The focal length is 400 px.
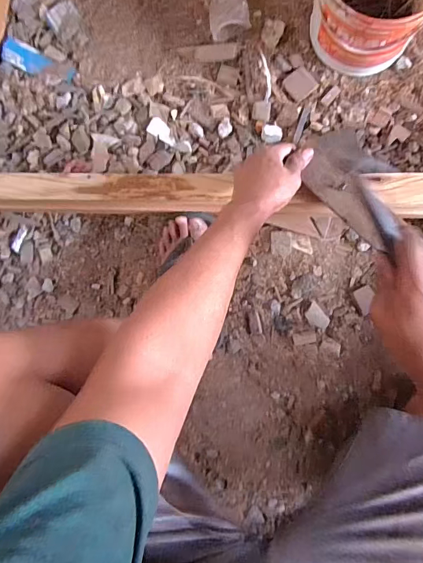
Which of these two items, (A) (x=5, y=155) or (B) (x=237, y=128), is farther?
(A) (x=5, y=155)

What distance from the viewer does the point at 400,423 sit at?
56.8 cm

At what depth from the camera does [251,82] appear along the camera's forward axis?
2.263 feet

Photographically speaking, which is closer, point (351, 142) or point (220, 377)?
point (351, 142)

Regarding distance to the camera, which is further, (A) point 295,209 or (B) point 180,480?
(A) point 295,209

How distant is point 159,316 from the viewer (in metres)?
0.369

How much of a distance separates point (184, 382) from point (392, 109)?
592 mm

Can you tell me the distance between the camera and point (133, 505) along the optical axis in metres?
0.261

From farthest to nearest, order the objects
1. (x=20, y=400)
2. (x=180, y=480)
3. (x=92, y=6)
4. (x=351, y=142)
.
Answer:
(x=92, y=6), (x=351, y=142), (x=180, y=480), (x=20, y=400)

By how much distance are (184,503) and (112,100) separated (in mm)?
673

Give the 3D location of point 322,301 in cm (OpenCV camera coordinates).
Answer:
(19.6, 3.4, 70.4)

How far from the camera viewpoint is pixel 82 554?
8.89 inches

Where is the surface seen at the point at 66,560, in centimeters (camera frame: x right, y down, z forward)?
(-6.9, 13.4, 22.1)

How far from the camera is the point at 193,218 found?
651 mm

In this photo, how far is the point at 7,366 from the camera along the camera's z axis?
0.355m

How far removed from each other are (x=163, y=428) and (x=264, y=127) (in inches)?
21.52

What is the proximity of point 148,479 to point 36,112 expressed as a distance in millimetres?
767

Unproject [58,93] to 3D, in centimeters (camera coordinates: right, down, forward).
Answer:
(-30.2, -37.6, 79.0)

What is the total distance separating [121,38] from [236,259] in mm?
572

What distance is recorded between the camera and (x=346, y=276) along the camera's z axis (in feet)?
2.265

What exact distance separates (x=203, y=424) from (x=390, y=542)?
36.0cm

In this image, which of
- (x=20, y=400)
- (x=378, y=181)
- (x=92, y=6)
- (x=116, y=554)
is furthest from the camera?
(x=92, y=6)

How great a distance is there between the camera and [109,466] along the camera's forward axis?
26.1 centimetres
